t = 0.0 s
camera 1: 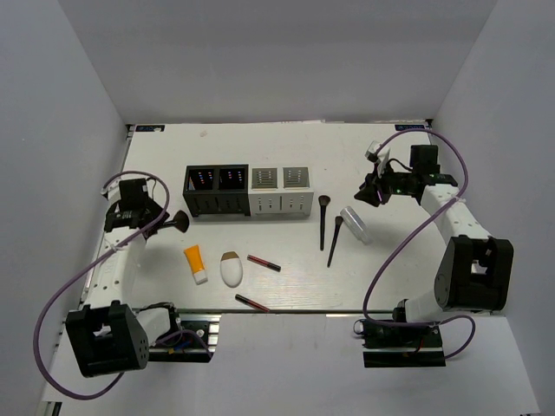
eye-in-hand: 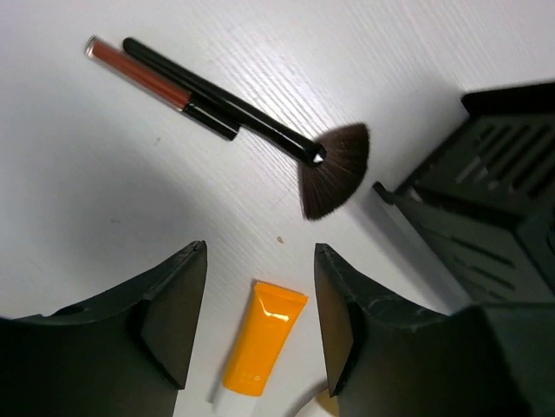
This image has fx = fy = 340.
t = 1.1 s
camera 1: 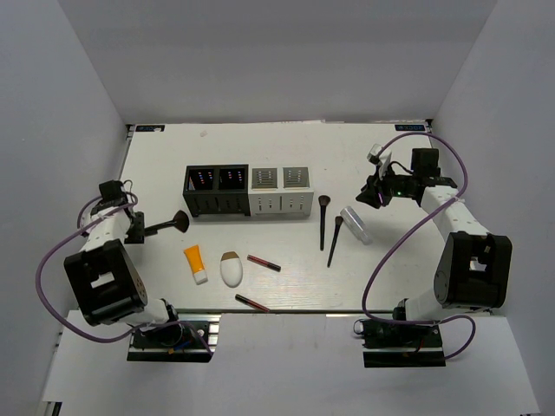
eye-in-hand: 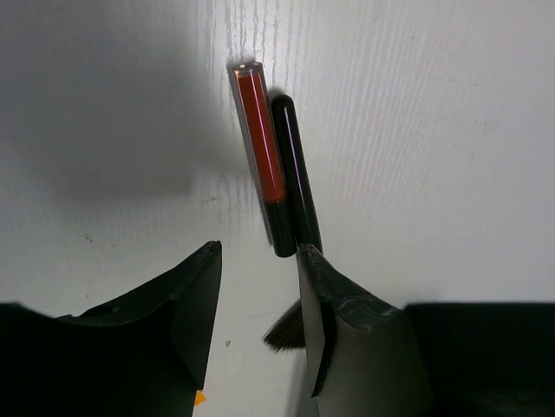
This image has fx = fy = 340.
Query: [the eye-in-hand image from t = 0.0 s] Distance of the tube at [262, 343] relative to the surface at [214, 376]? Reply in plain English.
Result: Looks like 5.3 cm.
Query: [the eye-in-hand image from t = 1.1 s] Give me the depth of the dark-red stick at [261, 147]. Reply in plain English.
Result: Roughly 16.1 cm from the viewpoint.
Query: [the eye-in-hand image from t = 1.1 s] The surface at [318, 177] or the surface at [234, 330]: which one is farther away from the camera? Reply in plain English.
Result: The surface at [234, 330], it's more distant.
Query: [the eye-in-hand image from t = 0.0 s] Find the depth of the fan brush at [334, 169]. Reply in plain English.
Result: Around 25.5 cm.
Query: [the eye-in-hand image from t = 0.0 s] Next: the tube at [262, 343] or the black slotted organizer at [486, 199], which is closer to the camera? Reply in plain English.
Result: That's the black slotted organizer.
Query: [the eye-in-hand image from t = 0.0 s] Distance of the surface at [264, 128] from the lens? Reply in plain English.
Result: I'd estimate 23.7 cm.
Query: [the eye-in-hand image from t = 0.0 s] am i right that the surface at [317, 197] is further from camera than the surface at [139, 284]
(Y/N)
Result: Y
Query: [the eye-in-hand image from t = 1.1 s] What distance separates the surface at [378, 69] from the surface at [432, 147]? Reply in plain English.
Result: That's roughly 6.3 cm.
